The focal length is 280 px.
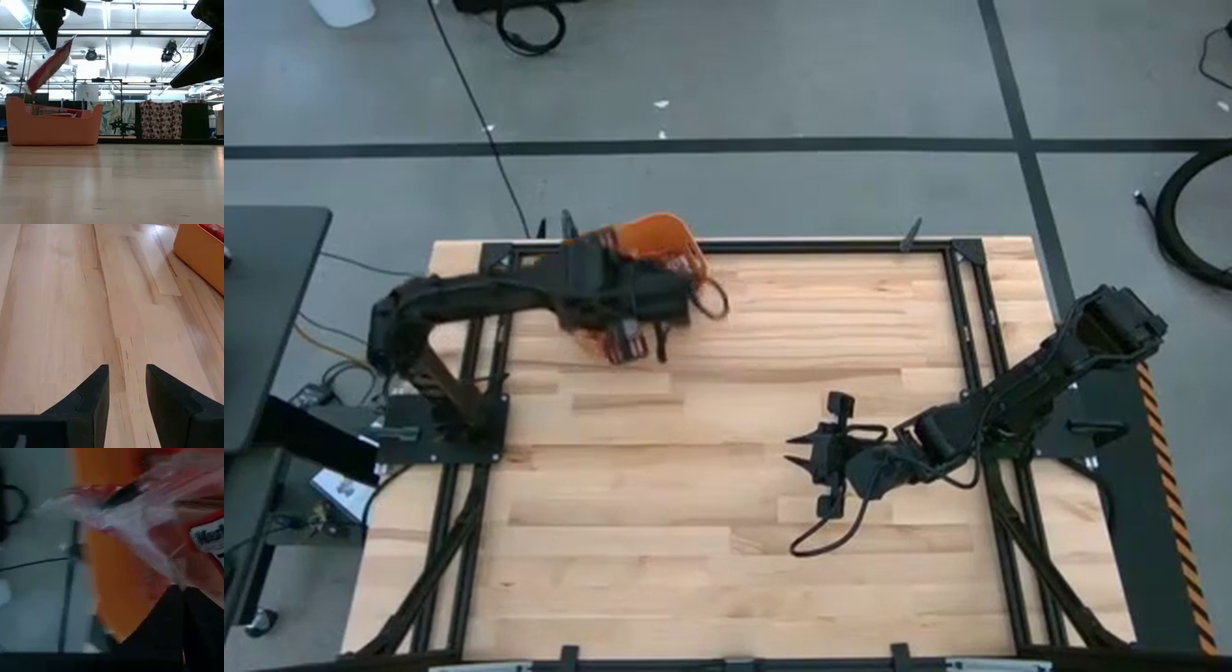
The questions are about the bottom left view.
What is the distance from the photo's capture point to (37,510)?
6.806ft

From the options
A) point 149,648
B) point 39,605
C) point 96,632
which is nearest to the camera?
point 149,648

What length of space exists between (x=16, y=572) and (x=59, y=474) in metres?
1.022

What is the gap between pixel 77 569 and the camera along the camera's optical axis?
6.294 feet

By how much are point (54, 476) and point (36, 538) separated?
1.701 feet

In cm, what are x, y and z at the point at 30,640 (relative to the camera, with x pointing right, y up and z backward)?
(-68.8, -69.5, -260.0)

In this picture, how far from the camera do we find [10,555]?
8.159 feet

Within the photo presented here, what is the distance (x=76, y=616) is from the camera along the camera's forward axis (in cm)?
205.5

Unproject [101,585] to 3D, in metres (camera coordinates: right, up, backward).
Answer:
(-0.010, -0.029, -0.323)

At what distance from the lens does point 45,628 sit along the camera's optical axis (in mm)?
2383

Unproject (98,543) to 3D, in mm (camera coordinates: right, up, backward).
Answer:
(-14, 19, -317)

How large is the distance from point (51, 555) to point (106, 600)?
181.2 centimetres

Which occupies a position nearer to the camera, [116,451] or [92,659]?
[92,659]

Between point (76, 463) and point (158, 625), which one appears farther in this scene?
point (76, 463)

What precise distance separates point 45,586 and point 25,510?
1.899ft

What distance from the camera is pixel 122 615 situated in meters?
0.320

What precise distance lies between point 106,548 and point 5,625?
2792 mm

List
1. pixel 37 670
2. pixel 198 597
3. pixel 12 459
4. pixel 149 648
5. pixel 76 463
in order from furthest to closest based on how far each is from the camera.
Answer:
pixel 12 459 > pixel 76 463 > pixel 198 597 > pixel 149 648 > pixel 37 670

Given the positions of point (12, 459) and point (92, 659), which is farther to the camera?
point (12, 459)

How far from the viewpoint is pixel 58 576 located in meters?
2.083

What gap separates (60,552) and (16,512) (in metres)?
0.515

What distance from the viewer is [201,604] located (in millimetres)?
84

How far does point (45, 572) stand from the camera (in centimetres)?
218.8
